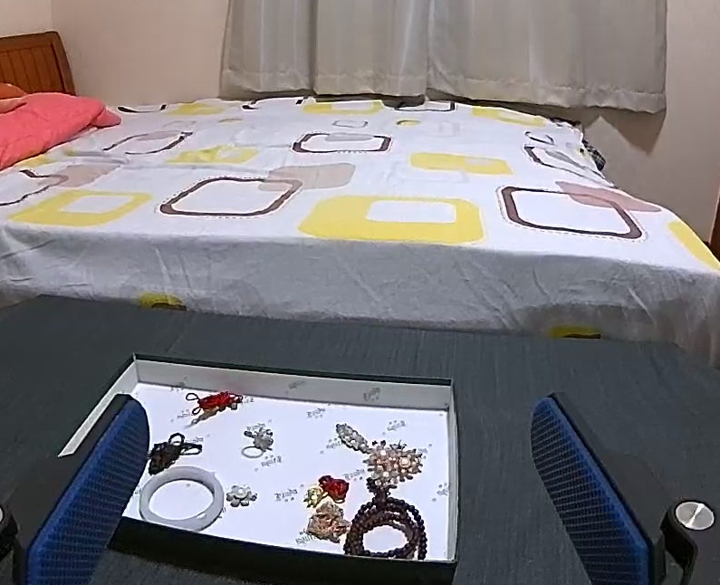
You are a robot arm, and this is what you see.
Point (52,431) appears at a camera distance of 0.5 m.
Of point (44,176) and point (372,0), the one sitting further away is point (372,0).
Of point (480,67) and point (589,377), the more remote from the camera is point (480,67).
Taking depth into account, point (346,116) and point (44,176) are 1.0 m apart.
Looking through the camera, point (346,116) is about 1.7 m away.
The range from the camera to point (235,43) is 2.0 m.
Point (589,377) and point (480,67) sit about 1.6 m from each other.
